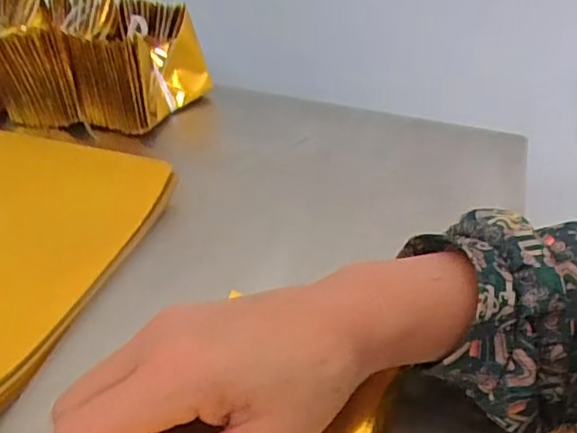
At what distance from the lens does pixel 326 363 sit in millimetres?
236

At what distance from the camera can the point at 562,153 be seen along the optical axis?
766mm

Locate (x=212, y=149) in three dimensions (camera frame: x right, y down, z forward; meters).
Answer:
(-0.060, -0.053, 0.522)

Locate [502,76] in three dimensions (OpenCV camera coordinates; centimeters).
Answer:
(22.7, -14.9, 62.9)

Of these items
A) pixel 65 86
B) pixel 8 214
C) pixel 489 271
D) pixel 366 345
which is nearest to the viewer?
pixel 366 345

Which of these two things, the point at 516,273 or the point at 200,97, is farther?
the point at 200,97

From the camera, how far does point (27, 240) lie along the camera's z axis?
0.45m

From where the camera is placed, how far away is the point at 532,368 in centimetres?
26.8

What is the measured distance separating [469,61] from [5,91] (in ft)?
1.34

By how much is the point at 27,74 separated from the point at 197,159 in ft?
0.45

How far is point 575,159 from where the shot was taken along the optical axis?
77.2 cm

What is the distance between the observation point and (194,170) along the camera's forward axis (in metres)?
0.50

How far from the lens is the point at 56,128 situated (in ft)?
1.77

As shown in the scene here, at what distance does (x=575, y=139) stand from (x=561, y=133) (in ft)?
0.11

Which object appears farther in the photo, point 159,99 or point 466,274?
point 159,99

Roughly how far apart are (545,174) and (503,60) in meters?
0.27

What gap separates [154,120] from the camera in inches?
20.69

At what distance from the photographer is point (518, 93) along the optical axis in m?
0.67

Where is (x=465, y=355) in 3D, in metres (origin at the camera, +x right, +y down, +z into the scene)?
(0.084, 0.066, 0.272)

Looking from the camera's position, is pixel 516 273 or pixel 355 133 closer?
pixel 516 273

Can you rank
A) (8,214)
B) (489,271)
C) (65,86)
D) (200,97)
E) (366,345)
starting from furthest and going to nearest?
(200,97)
(65,86)
(8,214)
(489,271)
(366,345)

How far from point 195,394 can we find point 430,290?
0.381ft

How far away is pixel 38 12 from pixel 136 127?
5.15 inches
